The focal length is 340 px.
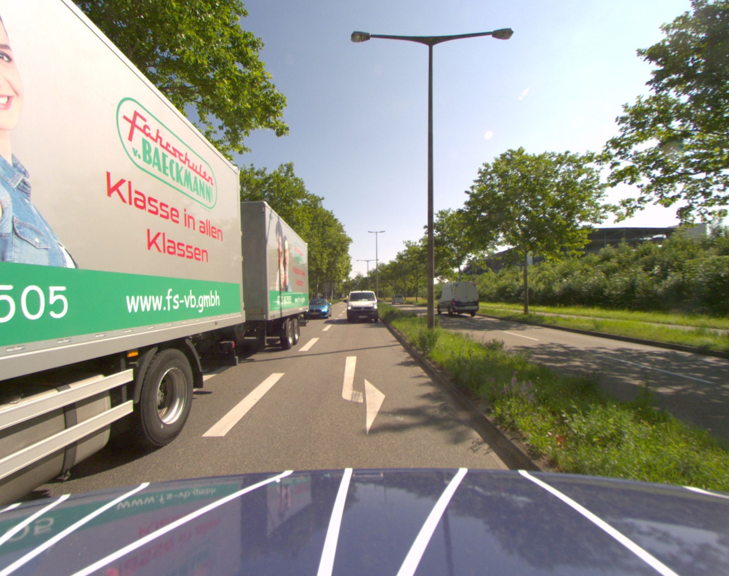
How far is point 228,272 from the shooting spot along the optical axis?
205 inches

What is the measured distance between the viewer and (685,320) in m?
19.1

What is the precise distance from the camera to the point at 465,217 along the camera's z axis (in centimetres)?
2342

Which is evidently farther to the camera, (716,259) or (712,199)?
(716,259)

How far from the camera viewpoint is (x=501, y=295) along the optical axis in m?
54.5

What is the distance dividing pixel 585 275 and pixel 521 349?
98.4 feet

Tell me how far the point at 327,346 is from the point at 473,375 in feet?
23.8

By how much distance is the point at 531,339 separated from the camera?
1355 centimetres

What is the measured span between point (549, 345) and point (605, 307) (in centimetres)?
2475

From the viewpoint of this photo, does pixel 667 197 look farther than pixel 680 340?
Yes

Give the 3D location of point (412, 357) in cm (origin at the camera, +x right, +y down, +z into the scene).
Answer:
(118, 179, 866)

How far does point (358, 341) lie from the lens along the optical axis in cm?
1237

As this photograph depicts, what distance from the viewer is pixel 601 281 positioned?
32772 mm

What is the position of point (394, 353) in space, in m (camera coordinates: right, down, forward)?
(0.81, 1.89, 9.76)

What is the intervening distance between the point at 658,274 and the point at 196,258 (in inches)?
1367

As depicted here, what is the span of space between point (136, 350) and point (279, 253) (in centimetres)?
589

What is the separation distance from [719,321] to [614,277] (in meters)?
15.6

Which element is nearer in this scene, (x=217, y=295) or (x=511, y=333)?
(x=217, y=295)

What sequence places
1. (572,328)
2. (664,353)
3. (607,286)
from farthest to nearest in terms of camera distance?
1. (607,286)
2. (572,328)
3. (664,353)

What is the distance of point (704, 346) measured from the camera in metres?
10.3

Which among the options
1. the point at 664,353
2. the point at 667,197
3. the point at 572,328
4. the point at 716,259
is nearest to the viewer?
the point at 664,353

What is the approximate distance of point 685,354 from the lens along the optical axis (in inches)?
399

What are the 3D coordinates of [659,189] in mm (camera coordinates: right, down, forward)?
(10651, -3556, 13034)
